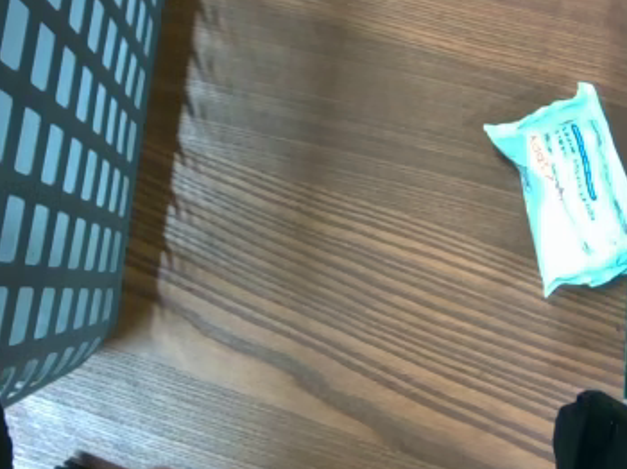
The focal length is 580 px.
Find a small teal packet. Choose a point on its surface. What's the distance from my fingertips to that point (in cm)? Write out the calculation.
Where the fingertips would meet: pixel (285, 423), depth ≈ 9.5 cm
Small teal packet: pixel (559, 147), depth ≈ 36.2 cm
Forward = object depth − fingertip depth = 36.2 − 9.5 = 26.7 cm
Right of the fingertips ≈ 16.9 cm
Down from the fingertips ≈ -7.8 cm
Total distance = √(forward² + right² + down²) = √(26.7² + 16.9² + (-7.8)²) = 32.5 cm
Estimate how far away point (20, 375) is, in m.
0.263
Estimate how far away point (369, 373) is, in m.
0.391
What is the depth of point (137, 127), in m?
0.394
